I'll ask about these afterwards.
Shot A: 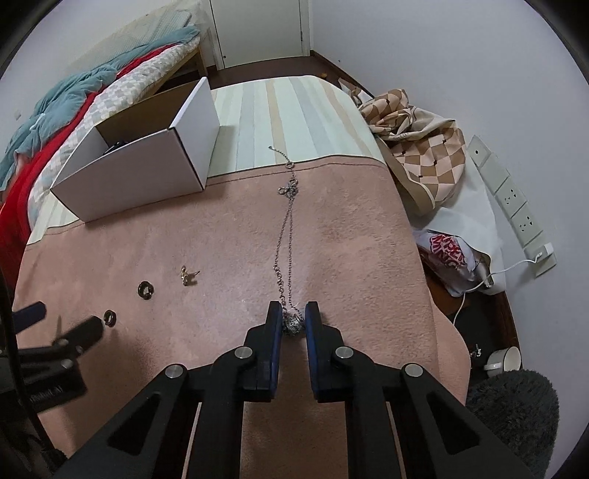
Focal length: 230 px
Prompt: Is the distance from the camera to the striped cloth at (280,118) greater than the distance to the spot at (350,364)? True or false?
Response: True

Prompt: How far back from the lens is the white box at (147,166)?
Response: 149 millimetres

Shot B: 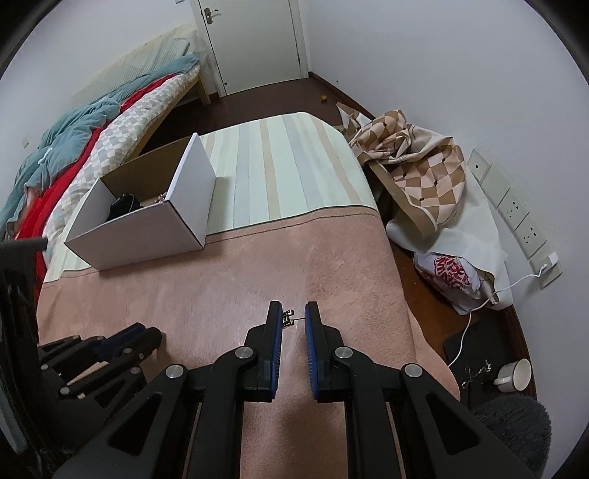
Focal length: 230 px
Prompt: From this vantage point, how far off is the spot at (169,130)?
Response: 1557 millimetres

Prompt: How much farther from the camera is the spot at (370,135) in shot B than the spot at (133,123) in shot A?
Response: 360 millimetres

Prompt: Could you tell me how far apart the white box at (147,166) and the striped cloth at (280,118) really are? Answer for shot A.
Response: 162 millimetres

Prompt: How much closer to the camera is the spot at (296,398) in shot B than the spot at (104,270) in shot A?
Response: 23 millimetres

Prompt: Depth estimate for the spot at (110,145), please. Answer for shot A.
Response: 214 millimetres

